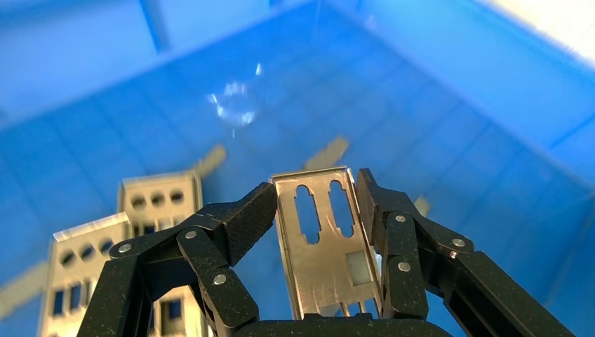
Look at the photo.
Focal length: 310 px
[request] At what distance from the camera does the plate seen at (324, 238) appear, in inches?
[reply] 5.9in.
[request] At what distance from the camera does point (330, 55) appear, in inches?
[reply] 12.5in.
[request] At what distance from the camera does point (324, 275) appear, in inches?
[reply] 5.6in.
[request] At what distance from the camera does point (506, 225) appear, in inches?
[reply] 9.1in.
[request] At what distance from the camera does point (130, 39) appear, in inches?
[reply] 10.4in.
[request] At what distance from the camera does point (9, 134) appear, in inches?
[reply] 9.4in.
